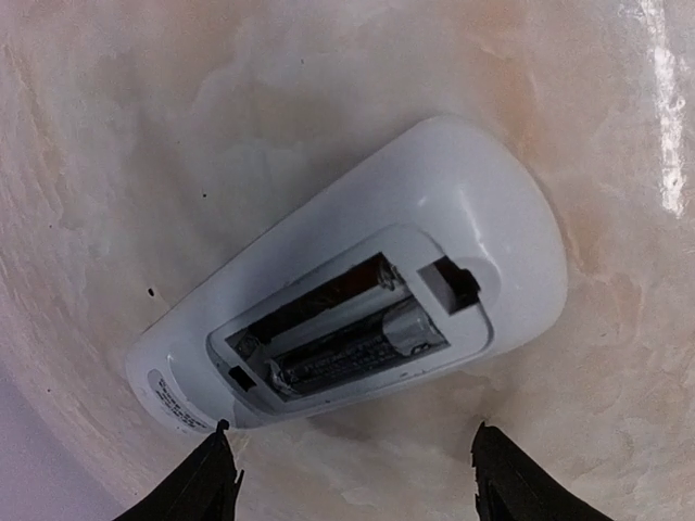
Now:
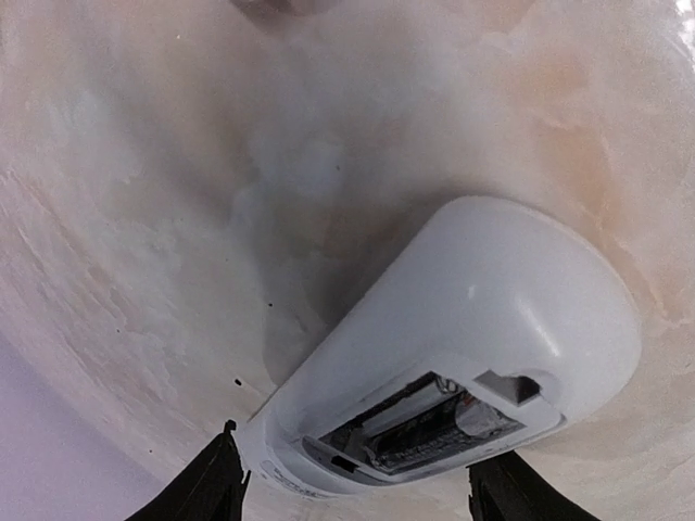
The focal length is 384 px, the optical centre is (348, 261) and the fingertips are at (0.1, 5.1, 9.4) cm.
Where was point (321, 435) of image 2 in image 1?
[231, 333]
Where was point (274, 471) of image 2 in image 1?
[158, 384]
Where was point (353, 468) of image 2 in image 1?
[249, 386]
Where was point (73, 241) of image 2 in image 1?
[39, 119]
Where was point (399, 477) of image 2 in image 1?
[295, 404]
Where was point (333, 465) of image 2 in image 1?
[230, 376]
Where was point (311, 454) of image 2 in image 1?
[211, 357]
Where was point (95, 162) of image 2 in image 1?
[91, 36]
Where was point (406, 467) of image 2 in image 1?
[309, 389]
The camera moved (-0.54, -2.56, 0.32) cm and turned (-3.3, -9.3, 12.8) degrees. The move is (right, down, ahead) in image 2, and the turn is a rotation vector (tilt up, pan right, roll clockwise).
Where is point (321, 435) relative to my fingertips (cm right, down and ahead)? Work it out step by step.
Match in image 1: (231, 333)
Lens distortion: too large to triangulate
Depth by eye ≈ 8.4 cm
Right of the camera ≈ -0.6 cm
Down from the camera ≈ 4.1 cm
Offset = (right, down, depth) − fingertips = (-0.6, 4.1, 8.4) − (0.1, 5.1, 9.4) = (-0.7, -1.0, -1.0) cm
Between the fingers? maybe
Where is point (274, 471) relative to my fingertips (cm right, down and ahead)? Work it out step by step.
Match in image 1: (158, 384)
Lens distortion: too large to triangulate
Depth by eye ≈ 10.6 cm
Right of the camera ≈ -2.3 cm
Down from the camera ≈ 6.6 cm
Offset = (right, down, depth) − fingertips = (-2.3, 6.6, 10.6) − (0.1, 5.1, 9.4) = (-2.4, 1.5, 1.2) cm
Between the fingers? no
